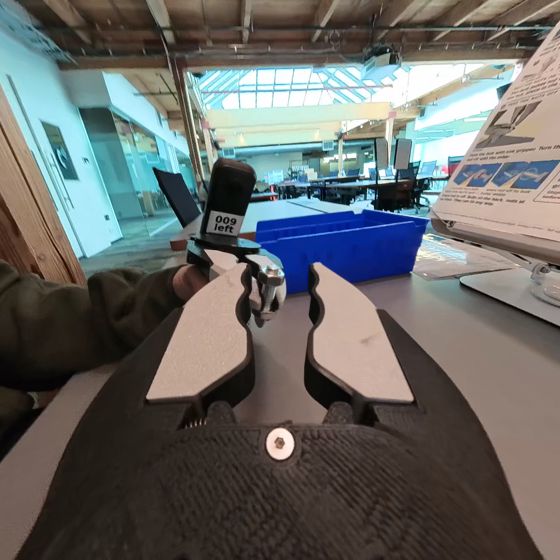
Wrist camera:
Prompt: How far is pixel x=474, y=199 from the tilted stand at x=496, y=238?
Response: 7.9cm

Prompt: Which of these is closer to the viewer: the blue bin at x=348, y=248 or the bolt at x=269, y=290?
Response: the bolt

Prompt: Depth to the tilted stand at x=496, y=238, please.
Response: 28.9cm

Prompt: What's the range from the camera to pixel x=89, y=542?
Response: 3.8cm

